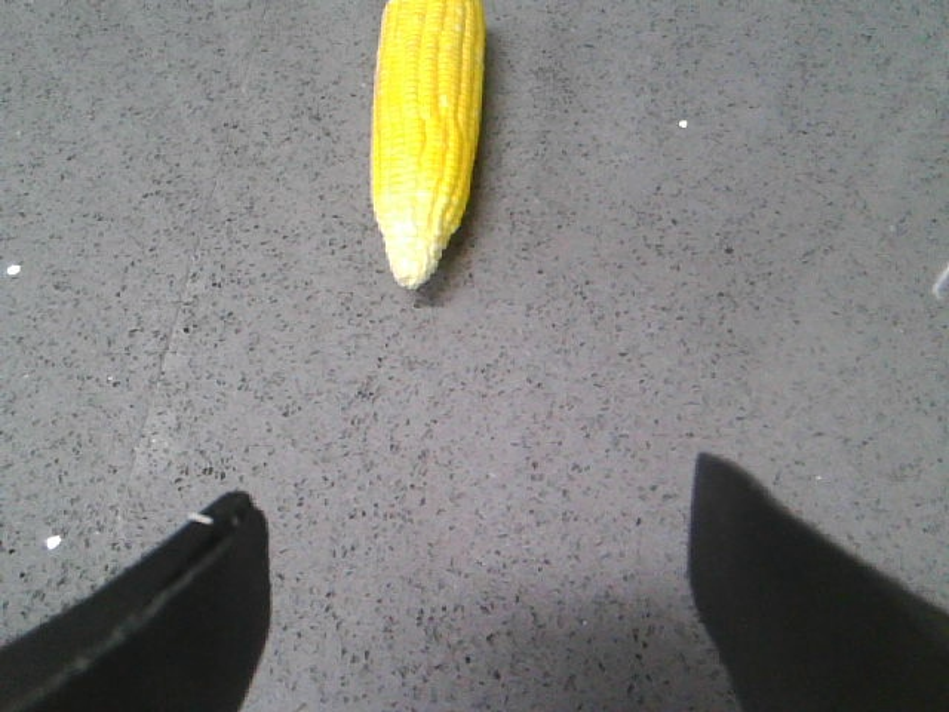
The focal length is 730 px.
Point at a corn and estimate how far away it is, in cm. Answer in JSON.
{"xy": [430, 66], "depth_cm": 32.5}
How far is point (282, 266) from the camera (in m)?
0.323
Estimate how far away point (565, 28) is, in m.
0.407
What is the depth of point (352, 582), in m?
0.249
